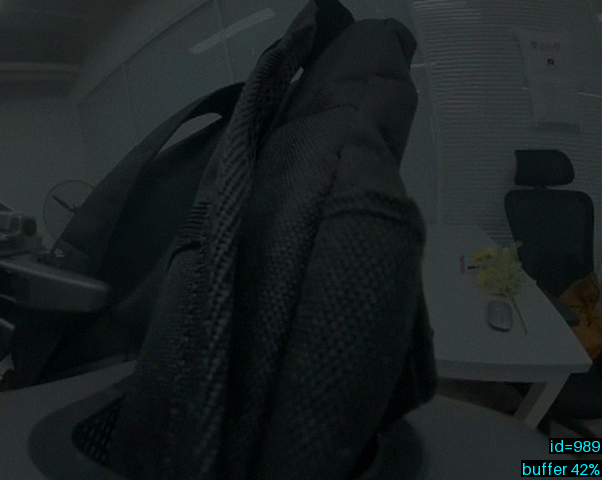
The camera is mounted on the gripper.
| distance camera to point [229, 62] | 1.3 m |
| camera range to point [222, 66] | 1.3 m |
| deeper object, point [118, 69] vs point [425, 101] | point [118, 69] |
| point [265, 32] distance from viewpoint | 1.2 m |
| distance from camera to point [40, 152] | 1.6 m |
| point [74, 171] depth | 1.9 m |
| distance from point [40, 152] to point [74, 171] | 0.5 m |
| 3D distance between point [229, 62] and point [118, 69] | 1.3 m |
